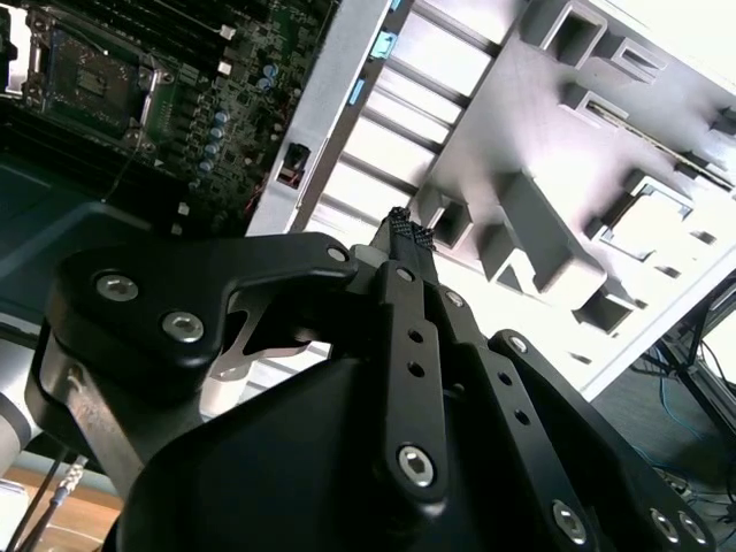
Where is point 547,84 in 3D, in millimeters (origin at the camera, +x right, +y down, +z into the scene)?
(131, -136, 326)

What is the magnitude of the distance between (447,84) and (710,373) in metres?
1.17

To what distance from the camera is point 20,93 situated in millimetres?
317

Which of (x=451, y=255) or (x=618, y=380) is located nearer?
(x=451, y=255)

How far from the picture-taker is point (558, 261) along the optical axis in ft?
0.83

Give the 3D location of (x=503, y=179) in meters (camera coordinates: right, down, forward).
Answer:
(0.110, -0.075, 0.366)

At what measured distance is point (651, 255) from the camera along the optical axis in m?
0.38

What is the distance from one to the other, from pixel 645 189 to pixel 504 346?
1.015 feet

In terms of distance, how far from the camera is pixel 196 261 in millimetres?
88

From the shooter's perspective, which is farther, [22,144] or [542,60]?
[22,144]

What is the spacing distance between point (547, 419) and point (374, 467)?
0.188ft

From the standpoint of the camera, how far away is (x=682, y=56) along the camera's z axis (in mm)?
311

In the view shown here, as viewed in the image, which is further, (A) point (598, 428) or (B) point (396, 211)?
(B) point (396, 211)

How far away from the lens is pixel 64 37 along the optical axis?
0.30 m

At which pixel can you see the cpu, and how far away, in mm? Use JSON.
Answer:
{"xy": [654, 224], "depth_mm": 363}

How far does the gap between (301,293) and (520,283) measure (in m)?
0.35

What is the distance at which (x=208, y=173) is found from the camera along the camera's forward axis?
0.35 metres

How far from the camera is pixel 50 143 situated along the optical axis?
344 millimetres
